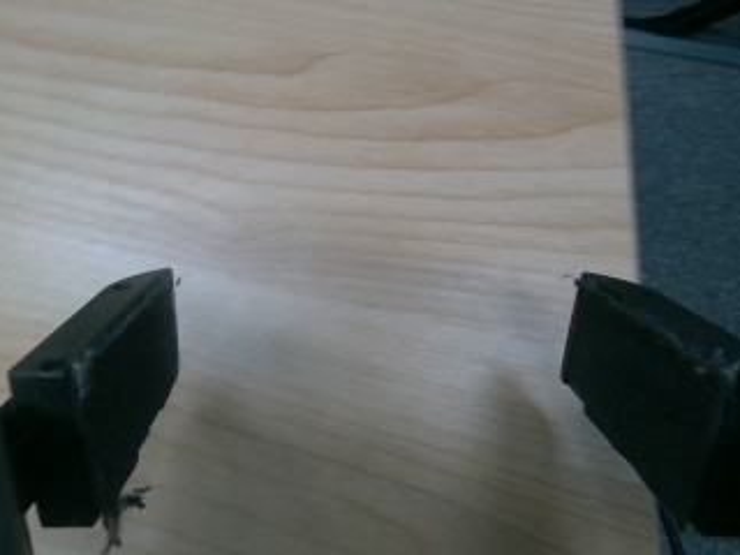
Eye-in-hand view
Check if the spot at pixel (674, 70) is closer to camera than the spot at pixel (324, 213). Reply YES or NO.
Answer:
NO
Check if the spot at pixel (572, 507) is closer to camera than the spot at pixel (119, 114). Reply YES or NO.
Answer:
YES
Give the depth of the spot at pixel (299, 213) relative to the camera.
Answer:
Roughly 5.3 inches
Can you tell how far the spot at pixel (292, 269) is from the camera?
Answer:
Roughly 5.0 inches
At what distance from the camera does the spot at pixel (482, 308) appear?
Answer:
Roughly 5.0 inches
